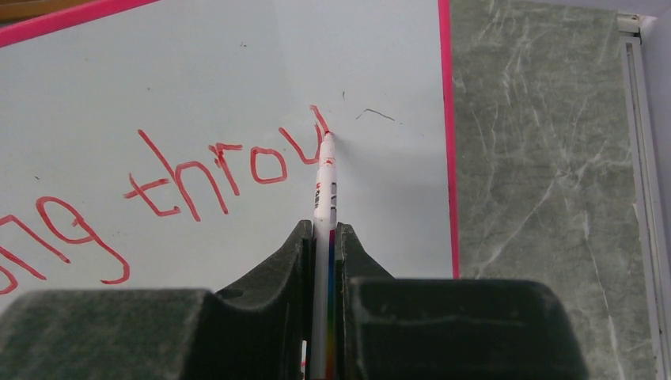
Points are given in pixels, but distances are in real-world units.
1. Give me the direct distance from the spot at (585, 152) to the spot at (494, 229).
148 millimeters
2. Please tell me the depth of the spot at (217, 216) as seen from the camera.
197 millimeters
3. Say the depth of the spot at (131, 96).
152 millimeters
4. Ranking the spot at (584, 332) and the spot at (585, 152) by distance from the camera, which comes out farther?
the spot at (585, 152)
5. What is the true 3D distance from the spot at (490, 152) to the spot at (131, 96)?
359 millimeters
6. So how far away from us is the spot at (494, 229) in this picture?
370 millimeters
